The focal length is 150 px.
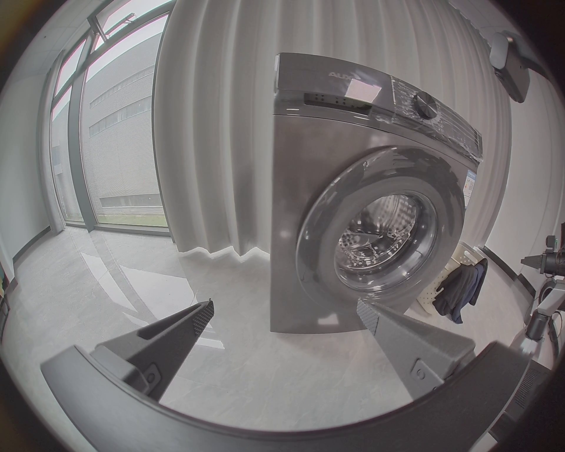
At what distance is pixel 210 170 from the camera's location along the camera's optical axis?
0.77 meters

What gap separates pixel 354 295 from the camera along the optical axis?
16.47 inches

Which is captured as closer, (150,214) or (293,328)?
(293,328)

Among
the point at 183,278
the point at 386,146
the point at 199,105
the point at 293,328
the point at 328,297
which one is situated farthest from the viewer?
the point at 183,278

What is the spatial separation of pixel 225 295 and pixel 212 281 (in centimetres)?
13.5

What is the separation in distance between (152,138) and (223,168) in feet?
1.84

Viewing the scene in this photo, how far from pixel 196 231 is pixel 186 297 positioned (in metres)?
0.44

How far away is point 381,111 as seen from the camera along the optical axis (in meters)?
0.20

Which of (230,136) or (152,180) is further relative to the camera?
(152,180)

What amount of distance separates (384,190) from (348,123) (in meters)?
0.14

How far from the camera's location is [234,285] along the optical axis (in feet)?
2.56

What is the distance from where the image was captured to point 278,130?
9.29 inches

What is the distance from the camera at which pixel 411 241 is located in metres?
0.39

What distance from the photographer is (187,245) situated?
956 mm

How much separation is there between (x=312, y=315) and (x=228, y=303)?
1.374ft

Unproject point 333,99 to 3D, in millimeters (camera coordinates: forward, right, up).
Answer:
(202, 86, 212)

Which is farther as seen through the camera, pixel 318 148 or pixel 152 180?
pixel 152 180

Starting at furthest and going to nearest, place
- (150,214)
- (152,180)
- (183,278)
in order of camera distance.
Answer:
(150,214) > (152,180) > (183,278)

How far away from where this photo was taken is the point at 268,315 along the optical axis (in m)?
0.64

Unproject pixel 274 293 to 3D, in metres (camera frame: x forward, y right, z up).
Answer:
(0.424, -0.022, -0.197)

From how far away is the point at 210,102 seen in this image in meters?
0.60

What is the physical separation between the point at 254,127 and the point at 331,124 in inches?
23.52

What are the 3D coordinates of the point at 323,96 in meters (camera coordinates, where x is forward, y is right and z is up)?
(0.200, 0.068, 0.214)
